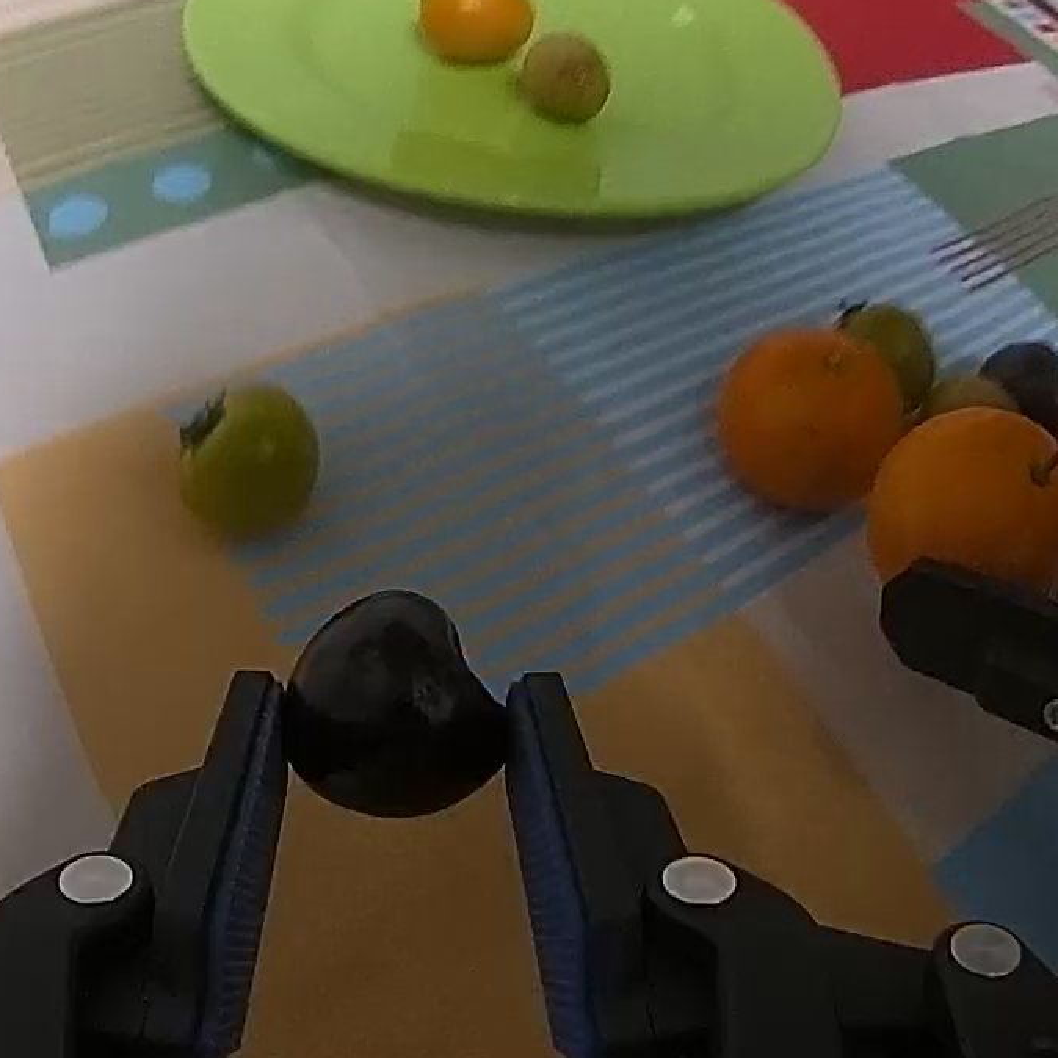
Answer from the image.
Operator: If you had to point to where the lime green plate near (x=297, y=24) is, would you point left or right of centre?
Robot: left
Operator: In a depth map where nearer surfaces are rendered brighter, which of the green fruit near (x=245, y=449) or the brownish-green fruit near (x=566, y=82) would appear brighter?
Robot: the green fruit
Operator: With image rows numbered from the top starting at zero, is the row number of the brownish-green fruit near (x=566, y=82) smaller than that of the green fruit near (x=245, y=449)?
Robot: yes
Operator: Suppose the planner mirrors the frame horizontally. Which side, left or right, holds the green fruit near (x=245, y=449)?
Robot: right
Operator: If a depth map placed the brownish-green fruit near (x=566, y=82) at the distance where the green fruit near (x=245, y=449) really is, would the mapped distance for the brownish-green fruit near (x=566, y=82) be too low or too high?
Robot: too low
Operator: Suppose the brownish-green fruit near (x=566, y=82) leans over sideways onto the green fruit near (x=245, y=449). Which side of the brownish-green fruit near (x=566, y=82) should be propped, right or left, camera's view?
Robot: left
